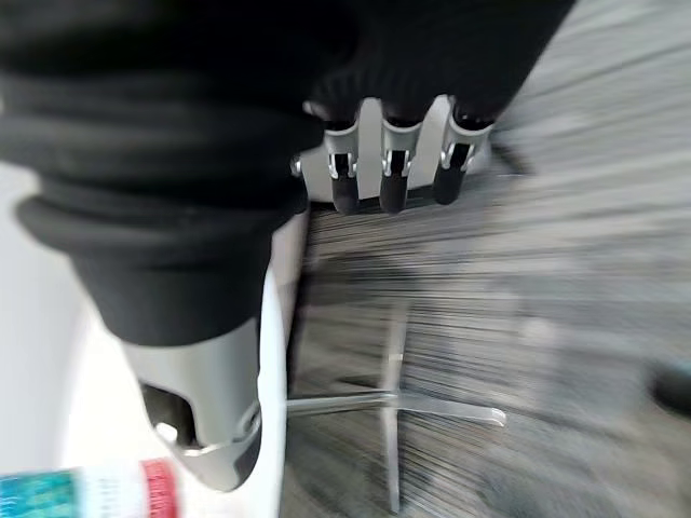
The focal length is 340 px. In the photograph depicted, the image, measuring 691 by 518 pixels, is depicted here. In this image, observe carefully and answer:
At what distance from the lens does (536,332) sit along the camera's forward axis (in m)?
0.58

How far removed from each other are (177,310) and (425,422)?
2.307ft

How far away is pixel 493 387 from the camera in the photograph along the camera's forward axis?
1.983ft

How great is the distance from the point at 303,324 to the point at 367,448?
14.28 inches

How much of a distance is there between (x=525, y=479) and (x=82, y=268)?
682 millimetres

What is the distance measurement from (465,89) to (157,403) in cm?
9.7

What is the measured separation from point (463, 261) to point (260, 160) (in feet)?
2.27

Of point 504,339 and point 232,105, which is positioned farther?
point 504,339

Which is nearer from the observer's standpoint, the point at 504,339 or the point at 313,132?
the point at 313,132

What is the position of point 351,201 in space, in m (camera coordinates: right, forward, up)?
(0.010, 0.172, 0.037)

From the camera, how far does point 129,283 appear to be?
0.06 m

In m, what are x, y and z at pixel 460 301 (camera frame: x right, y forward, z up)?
(0.255, 0.678, -0.053)

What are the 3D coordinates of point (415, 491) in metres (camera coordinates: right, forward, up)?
(0.158, 0.653, -0.416)

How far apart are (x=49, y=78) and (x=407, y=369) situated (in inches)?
29.26

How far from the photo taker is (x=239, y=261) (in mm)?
64

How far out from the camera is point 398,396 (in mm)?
718

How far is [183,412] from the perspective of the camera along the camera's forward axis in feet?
0.26

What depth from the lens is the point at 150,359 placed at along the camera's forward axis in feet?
0.23

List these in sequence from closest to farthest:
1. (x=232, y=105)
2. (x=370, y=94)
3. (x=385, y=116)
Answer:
(x=232, y=105)
(x=370, y=94)
(x=385, y=116)

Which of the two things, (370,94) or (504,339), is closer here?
(370,94)

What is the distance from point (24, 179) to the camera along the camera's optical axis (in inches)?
23.20

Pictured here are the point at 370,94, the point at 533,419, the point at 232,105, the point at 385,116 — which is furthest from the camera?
the point at 533,419

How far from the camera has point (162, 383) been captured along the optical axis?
0.240 feet
